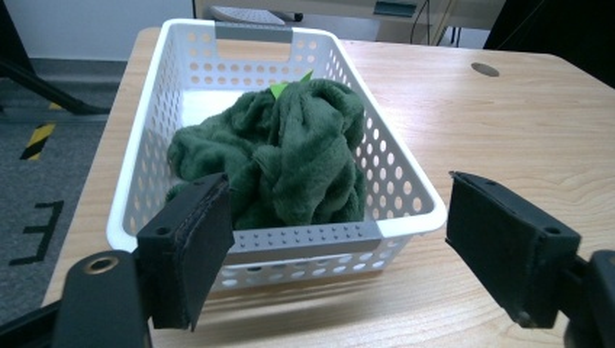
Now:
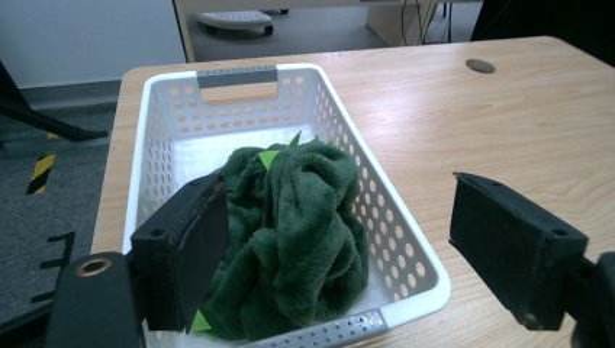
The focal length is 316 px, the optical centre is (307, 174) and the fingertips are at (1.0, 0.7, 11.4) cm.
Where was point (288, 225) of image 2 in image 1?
[294, 137]
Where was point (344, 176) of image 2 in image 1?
[352, 105]
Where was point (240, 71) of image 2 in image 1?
[256, 27]
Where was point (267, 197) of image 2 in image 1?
[274, 122]
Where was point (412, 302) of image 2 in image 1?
[408, 221]
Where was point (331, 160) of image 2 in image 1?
[340, 90]
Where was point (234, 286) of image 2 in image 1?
[233, 197]
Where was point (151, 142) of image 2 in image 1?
[161, 87]
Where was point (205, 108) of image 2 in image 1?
[218, 60]
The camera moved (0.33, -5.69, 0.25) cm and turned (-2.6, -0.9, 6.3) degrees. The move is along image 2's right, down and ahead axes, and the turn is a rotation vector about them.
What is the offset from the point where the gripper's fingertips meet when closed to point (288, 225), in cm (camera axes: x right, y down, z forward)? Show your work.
Same point in image 1: (294, 137)
Lens distortion: small
With the camera's turn undone = (294, 137) rotated by (2.6, 0.9, -6.3) degrees = (294, 124)
Disparity in y = 124 - 225 = -101 px
Pixels from centre = 124 - 174 = -50 px
Depth = (focal length * move down - pixels from centre * move ahead) / disparity = (316 * (-5.69) - (-50) * 0.25) / (-101) = (-1798.04 - (-12.5)) / (-101) = -1785.54 / (-101) = 17.7 cm
Right of the camera = (x - centre x) * depth / focal length = (288 - 307) * 17.7 / 316 = -1.1 cm
Down from the camera = (y - centre y) * depth / focal length = (225 - 174) * 17.7 / 316 = 2.9 cm
From the fingertips = (right, down, depth) - fingertips = (-1.1, 2.9, 17.7) - (1.0, 0.7, 11.4) = (-2.1, 2.2, 6.3) cm
If I closed now, would that point be between the fingertips? no
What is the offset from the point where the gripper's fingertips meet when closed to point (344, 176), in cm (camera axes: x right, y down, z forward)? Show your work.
Same point in image 1: (352, 105)
Lens distortion: small
With the camera's turn undone = (352, 105) rotated by (2.6, 0.9, -6.3) degrees = (349, 85)
Disparity in y = 85 - 176 = -91 px
Pixels from centre = 85 - 174 = -89 px
Depth = (focal length * move down - pixels from centre * move ahead) / disparity = (316 * (-5.69) - (-89) * 0.25) / (-91) = (-1798.04 - (-22.25)) / (-91) = -1775.79 / (-91) = 19.5 cm
Right of the camera = (x - centre x) * depth / focal length = (344 - 307) * 19.5 / 316 = 2.3 cm
Down from the camera = (y - centre y) * depth / focal length = (176 - 174) * 19.5 / 316 = 0.1 cm
From the fingertips = (right, down, depth) - fingertips = (2.3, 0.1, 19.5) - (1.0, 0.7, 11.4) = (1.3, -0.6, 8.1) cm
If I closed now, would that point be between the fingertips? no
